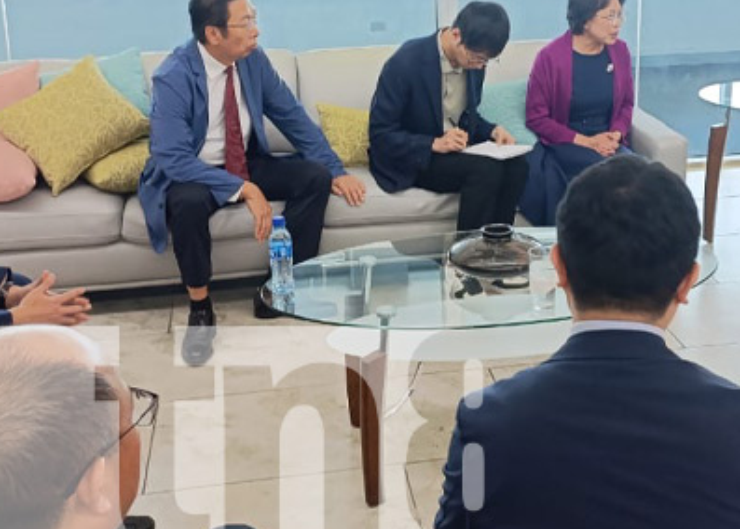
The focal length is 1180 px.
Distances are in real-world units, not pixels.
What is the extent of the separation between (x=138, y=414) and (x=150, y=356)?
8.21 ft

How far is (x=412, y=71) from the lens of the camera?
178 inches

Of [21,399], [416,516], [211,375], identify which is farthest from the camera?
[211,375]

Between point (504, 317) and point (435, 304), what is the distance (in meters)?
0.23

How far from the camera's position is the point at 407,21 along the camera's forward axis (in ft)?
20.8

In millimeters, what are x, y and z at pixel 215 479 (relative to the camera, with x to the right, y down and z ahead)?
(-424, 594, 3317)

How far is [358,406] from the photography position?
11.4ft

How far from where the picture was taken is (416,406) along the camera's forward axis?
12.0 ft

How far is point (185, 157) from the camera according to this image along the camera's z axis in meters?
4.26

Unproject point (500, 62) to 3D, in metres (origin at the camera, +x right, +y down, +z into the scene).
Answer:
(0.55, -0.86, 4.96)

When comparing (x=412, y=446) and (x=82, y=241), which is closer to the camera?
(x=412, y=446)

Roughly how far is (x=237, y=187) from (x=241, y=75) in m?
0.44

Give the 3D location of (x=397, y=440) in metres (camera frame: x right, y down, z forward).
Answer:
(0.08, 0.52, 3.48)

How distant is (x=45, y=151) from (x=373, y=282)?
5.05ft

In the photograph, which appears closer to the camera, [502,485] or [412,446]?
[502,485]

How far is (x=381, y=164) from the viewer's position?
4.53 m

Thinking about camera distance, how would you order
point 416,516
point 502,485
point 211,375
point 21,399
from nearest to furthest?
point 21,399 → point 502,485 → point 416,516 → point 211,375

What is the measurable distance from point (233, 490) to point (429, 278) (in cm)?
88

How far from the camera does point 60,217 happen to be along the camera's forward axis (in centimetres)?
430

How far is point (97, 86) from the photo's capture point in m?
4.59

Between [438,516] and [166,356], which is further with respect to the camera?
[166,356]

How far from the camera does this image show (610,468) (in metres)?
1.50

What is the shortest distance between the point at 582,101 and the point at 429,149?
0.71m
